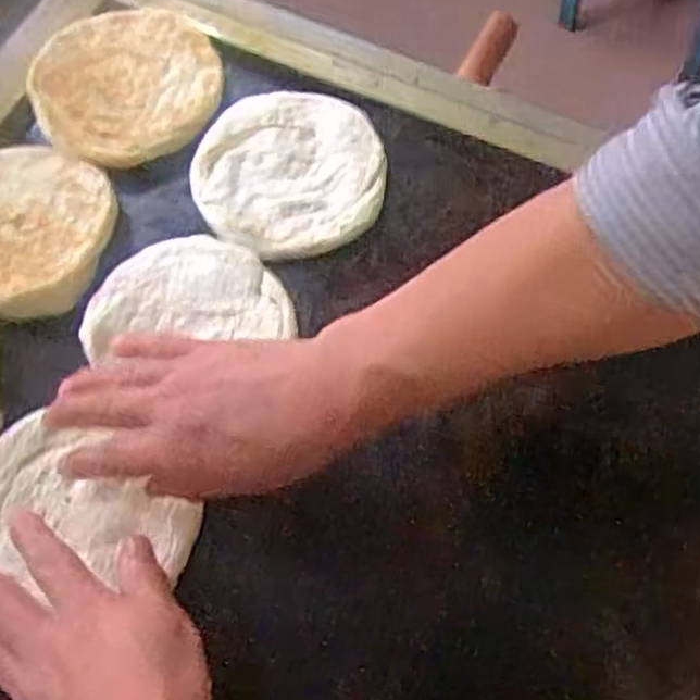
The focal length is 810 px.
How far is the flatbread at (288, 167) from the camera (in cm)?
55.8
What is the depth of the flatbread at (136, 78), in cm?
57.8
